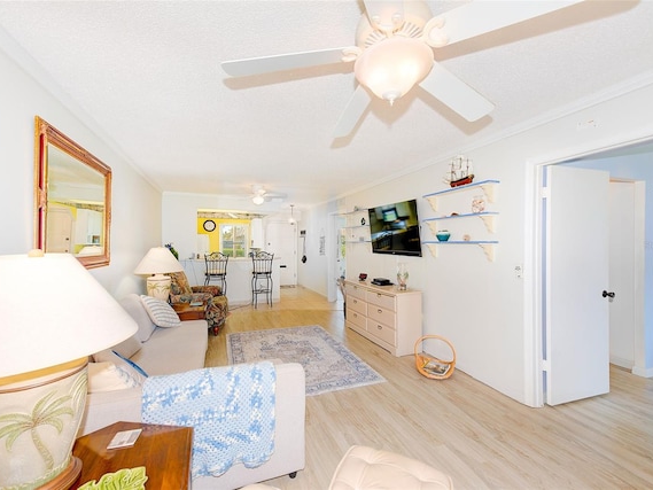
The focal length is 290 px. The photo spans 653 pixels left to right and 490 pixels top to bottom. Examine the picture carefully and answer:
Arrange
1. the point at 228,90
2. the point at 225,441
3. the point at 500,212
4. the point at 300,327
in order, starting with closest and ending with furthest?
the point at 225,441, the point at 228,90, the point at 500,212, the point at 300,327

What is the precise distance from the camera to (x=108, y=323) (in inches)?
34.6

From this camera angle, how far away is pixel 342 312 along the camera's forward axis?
225 inches

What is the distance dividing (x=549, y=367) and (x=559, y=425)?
1.37 feet

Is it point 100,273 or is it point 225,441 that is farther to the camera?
point 100,273

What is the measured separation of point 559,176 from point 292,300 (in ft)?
18.3

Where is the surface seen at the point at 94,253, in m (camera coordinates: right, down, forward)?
(-1.96, 0.07, 2.38)

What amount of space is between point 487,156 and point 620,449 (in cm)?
241

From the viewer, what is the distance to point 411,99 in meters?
2.06

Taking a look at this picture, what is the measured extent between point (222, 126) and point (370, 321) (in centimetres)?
304

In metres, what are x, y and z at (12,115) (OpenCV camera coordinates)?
(-1.57, -0.65, 1.40)

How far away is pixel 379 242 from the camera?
4.54 metres

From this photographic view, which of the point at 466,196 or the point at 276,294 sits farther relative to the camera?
the point at 276,294

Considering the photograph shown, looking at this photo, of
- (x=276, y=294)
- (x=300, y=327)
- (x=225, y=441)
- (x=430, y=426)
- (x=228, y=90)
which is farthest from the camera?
(x=276, y=294)

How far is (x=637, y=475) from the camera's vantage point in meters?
1.77

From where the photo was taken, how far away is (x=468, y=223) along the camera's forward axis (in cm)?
305

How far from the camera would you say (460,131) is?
8.71 feet

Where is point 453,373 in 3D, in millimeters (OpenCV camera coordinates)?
(1332, 1354, 3095)

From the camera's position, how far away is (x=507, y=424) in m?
2.24

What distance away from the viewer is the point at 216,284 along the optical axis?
6.32m

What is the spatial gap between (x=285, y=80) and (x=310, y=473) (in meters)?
2.39

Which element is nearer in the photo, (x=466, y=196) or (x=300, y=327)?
(x=466, y=196)

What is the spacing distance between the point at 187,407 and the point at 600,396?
3.38m
